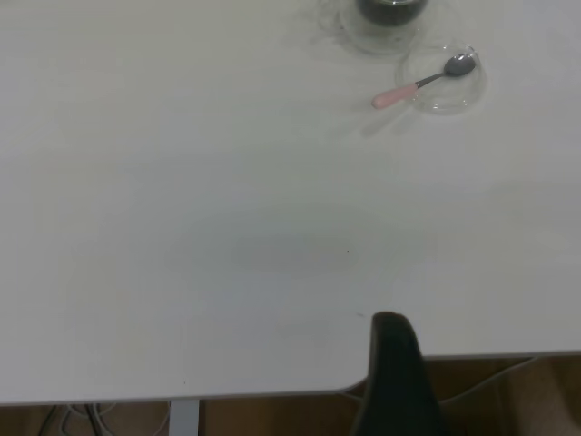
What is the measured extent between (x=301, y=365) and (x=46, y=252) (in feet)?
0.812

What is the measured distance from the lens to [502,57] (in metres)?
0.584

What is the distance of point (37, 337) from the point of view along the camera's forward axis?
1.533ft

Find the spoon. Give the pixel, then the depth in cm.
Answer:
(422, 82), 57.0 cm

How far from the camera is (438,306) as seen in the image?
1.559ft

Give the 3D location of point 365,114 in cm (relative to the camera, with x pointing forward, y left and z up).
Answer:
(55.8, -6.9, 11.0)

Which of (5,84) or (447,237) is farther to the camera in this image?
(5,84)

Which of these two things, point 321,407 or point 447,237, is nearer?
point 447,237

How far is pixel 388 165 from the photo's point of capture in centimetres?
53.3

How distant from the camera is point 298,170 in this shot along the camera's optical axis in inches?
20.96

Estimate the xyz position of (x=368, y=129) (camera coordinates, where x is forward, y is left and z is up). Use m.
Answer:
(0.551, -0.071, 0.094)

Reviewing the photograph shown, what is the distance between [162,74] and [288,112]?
13.8 cm

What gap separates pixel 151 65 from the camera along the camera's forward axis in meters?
0.586

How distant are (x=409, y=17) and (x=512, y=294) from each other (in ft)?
0.918

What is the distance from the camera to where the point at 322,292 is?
1.577 feet

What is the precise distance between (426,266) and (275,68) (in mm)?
260

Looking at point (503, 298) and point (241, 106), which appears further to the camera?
point (241, 106)

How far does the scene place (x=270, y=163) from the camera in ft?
1.759
